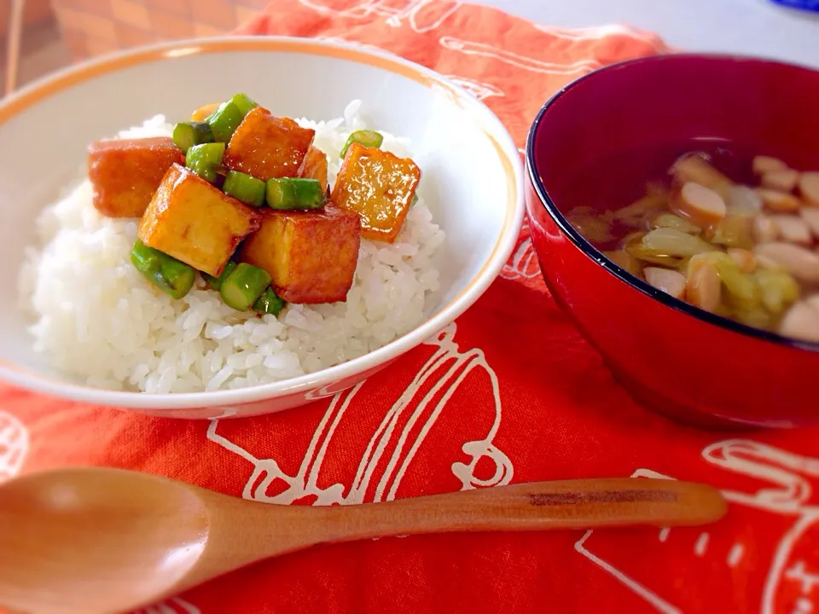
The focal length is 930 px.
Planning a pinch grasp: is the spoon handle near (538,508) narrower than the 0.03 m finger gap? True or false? True
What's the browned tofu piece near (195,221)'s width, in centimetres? 2.7
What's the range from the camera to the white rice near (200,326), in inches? 10.6
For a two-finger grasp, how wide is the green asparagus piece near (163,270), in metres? 0.009
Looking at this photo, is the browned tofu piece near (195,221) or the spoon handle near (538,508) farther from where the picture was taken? browned tofu piece
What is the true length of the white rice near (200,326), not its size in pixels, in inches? 4.8
